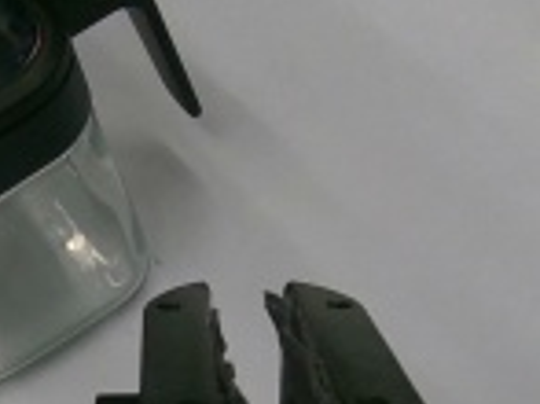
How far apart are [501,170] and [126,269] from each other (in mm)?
109

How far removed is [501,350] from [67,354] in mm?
113

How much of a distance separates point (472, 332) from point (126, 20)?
163 mm

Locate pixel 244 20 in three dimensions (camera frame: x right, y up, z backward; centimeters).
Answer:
(-1.0, 6.1, -28.2)

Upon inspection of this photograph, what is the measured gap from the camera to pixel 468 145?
243mm

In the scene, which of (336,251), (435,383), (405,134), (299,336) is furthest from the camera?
(405,134)

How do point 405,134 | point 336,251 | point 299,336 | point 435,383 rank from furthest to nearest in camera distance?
point 405,134
point 336,251
point 435,383
point 299,336

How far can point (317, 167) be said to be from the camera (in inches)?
9.56

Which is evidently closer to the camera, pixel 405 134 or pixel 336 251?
pixel 336 251

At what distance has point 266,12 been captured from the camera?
283 millimetres

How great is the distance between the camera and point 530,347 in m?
0.20

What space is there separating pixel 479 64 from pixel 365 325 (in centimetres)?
18.7

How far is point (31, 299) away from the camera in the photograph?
190 mm

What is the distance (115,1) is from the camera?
0.589 ft

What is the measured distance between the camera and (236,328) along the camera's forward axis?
21.3cm

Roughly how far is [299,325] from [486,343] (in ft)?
0.41

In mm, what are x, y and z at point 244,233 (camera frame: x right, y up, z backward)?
(-8, -9, -231)

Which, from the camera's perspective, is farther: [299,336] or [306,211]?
[306,211]

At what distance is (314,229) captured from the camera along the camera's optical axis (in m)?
0.23

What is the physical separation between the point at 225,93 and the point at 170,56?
0.06 meters

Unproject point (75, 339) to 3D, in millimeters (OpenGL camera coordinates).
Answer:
(-54, -38, -215)

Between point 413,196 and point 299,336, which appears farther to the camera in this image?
point 413,196

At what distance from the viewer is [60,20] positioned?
0.540 feet
